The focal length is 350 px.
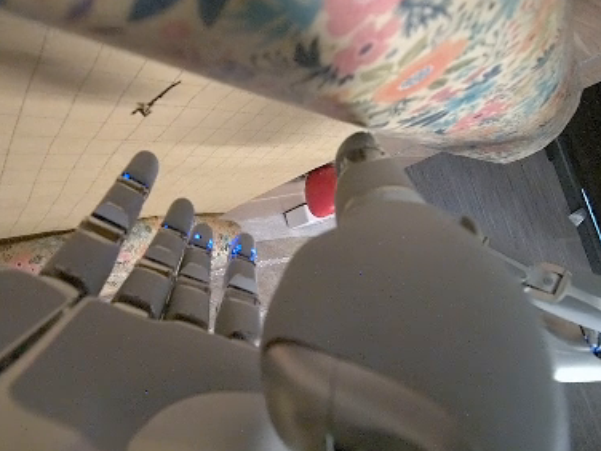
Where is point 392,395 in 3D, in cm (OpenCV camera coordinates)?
(1.1, 2.0, 4.8)

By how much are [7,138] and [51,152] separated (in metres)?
0.035

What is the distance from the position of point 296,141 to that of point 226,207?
254 millimetres

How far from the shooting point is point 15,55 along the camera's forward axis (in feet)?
0.461

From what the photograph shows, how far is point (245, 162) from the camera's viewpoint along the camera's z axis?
40.6 centimetres

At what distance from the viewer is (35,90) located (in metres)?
0.165

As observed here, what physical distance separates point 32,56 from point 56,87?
2.5 centimetres

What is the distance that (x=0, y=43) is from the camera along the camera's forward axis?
0.132m

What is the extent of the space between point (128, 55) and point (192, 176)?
225 mm

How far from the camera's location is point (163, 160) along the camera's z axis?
0.317 m

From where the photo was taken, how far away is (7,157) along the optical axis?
20.9 cm

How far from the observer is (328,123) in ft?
1.287

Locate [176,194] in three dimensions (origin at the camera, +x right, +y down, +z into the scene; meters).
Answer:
(-0.160, -0.037, 0.434)

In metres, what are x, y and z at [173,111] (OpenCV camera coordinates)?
(-0.091, -0.075, 0.242)

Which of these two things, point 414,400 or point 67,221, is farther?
point 67,221

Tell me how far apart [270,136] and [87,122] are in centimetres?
19.0

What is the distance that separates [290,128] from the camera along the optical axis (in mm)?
365

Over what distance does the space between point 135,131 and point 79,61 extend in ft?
0.290

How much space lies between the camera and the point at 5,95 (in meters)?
0.159
